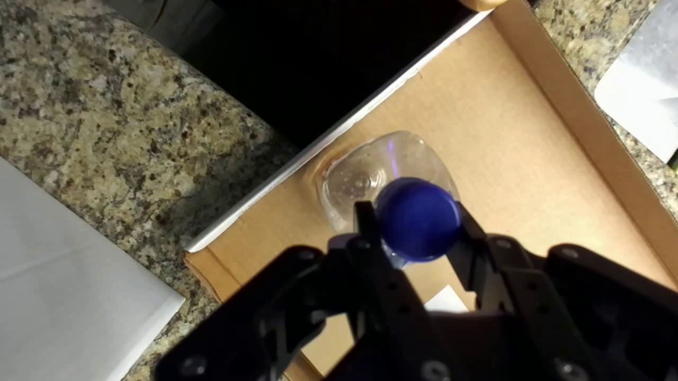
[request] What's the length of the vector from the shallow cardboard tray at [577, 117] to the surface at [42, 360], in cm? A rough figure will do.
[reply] 40 cm.
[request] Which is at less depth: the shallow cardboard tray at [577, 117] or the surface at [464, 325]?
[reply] The surface at [464, 325].
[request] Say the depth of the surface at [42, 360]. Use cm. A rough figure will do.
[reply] 18 cm.
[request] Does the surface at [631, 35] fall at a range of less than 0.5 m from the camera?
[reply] Yes.
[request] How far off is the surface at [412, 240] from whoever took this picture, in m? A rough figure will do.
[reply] 0.14 m.
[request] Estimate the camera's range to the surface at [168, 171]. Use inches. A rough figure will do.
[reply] 13 in.
